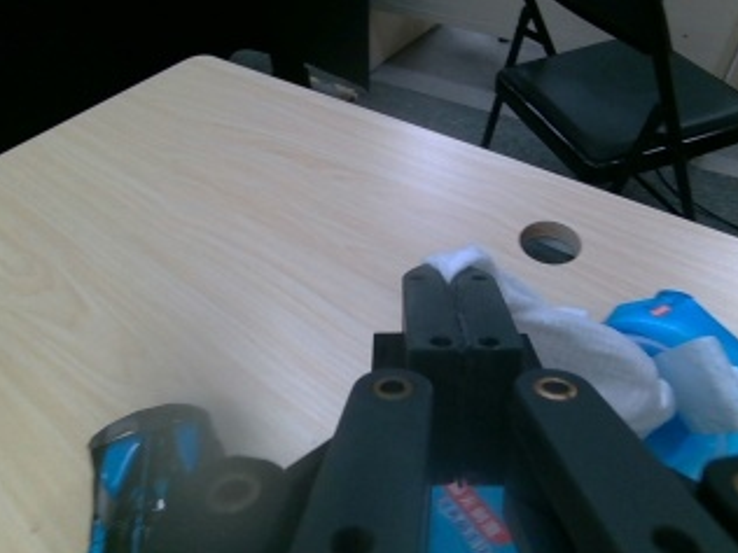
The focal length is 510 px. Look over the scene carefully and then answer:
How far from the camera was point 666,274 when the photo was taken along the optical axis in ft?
1.205

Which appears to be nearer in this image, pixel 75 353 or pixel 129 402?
pixel 129 402

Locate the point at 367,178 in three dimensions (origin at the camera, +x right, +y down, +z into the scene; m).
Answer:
(0.000, -0.093, 0.480)

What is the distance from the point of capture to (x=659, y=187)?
1.389 m

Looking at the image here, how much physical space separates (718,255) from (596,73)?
2.580 feet

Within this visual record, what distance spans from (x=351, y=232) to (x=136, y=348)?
18.7cm

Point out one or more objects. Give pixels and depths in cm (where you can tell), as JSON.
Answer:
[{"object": "toy car", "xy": [145, 474], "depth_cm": 28.3}, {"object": "wipe", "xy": [561, 334]}]

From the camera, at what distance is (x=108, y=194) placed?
0.509 metres

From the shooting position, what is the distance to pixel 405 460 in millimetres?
57

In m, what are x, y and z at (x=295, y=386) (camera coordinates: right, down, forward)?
(-0.048, 0.073, 0.343)

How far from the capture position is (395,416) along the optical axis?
66 mm

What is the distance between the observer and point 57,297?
0.422 meters

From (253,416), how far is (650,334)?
0.240 m

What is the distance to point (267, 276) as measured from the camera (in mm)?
411

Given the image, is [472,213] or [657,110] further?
[657,110]

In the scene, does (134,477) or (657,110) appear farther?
(657,110)

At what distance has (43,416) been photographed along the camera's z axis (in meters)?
0.350

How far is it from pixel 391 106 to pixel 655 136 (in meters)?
1.122
